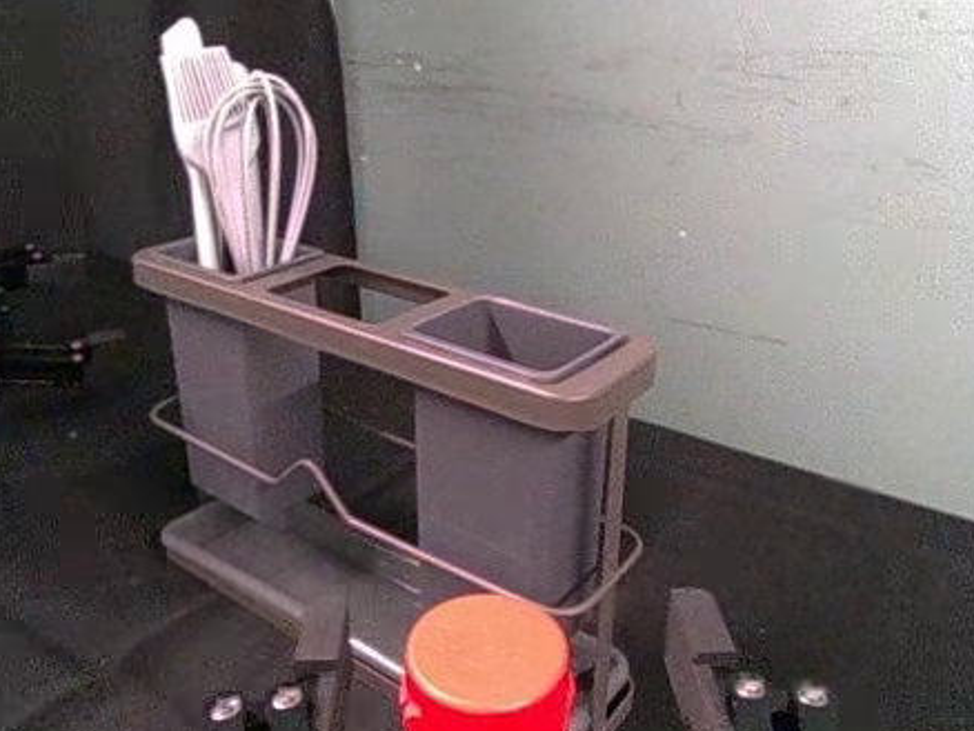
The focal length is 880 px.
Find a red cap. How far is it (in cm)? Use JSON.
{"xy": [488, 687], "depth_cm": 14.1}
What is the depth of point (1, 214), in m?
0.920
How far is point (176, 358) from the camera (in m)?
0.406
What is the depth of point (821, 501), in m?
0.495
